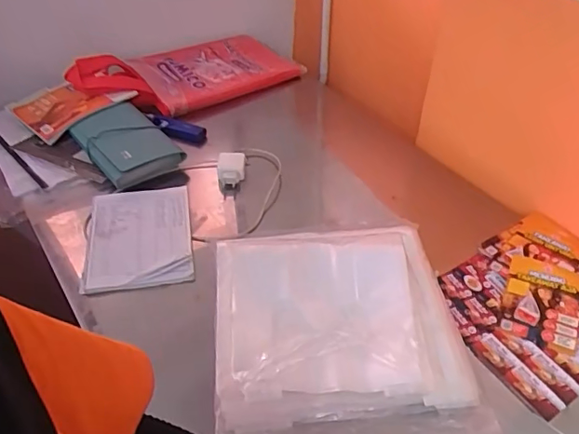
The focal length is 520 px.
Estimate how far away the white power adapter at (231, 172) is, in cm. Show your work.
Endpoints: (224, 152), (224, 192)
Physical size ~ 7.4 cm
Size in pixels = 192 - 152 = 40 px
Distance from the camera = focal length * physical size / size in pixels = 520 * 7.4 / 40 = 96.2 cm
